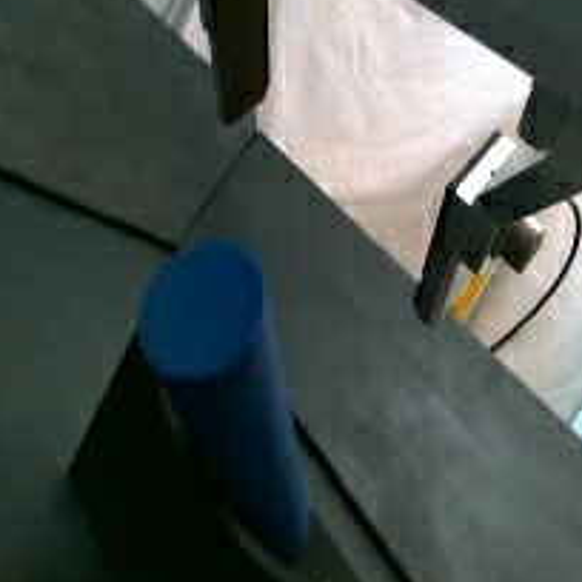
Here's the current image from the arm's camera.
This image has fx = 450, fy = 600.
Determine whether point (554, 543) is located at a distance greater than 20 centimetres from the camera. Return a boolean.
True
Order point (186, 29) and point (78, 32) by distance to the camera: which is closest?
Point (78, 32).
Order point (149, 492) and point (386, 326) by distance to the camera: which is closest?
Point (149, 492).
